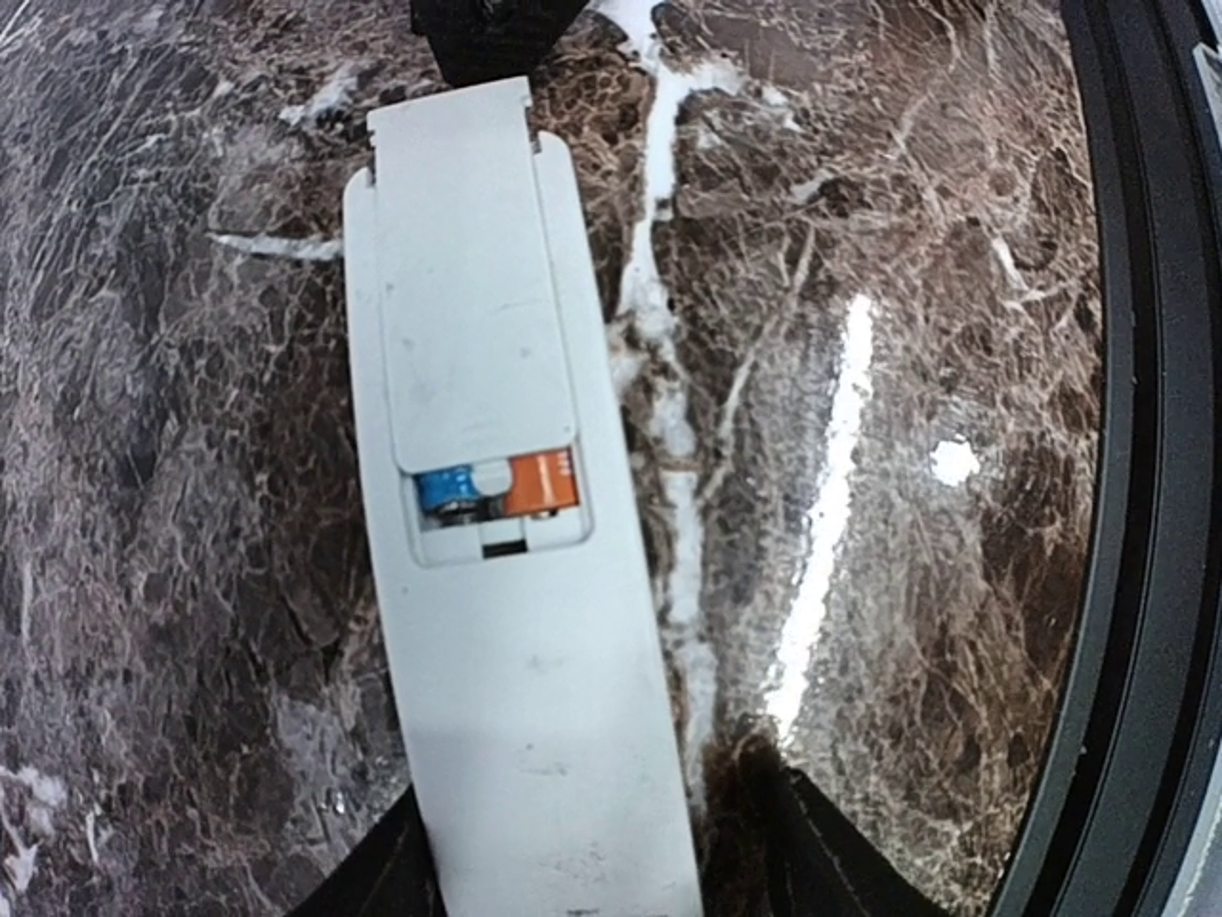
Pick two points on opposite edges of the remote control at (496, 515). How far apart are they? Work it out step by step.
Real span: about 3.4 cm
Opposite edges: (368, 537), (632, 493)
Span in pixels = sqrt((632 - 368)^2 + (537 - 493)^2) = 268 px
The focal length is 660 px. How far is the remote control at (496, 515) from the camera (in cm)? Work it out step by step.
Depth = focal length * real span / span in pixels = 660 * 3.4 / 268 = 8.4 cm
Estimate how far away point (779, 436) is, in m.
0.104
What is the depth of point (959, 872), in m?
0.092
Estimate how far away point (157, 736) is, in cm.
9.7
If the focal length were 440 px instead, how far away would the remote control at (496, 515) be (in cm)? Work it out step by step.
Depth = focal length * real span / span in pixels = 440 * 3.4 / 268 = 5.6 cm
